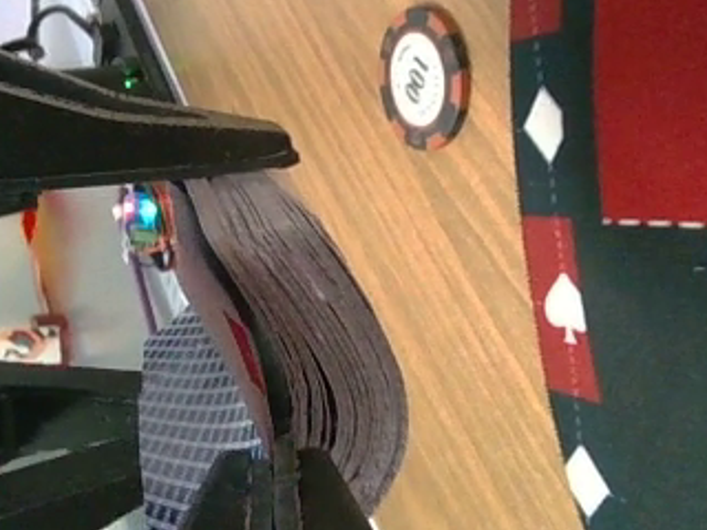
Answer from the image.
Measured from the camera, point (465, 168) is 23.5 cm away.
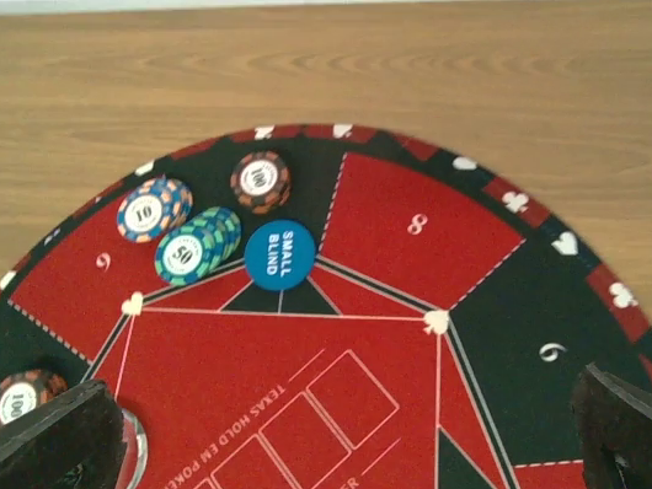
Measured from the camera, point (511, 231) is 30.0 cm away.
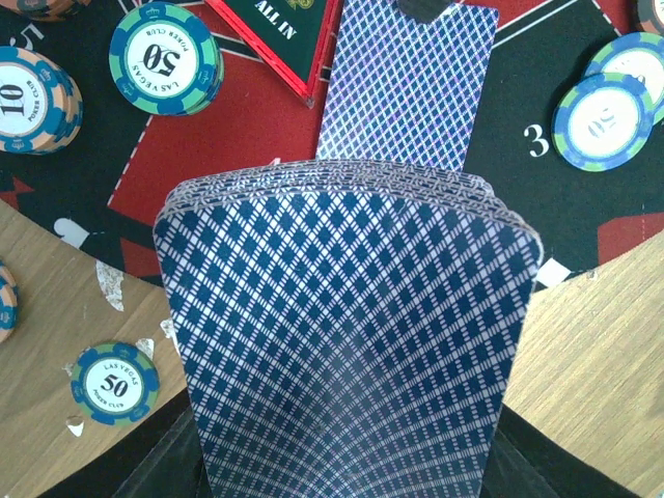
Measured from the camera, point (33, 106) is 15.7 cm away.
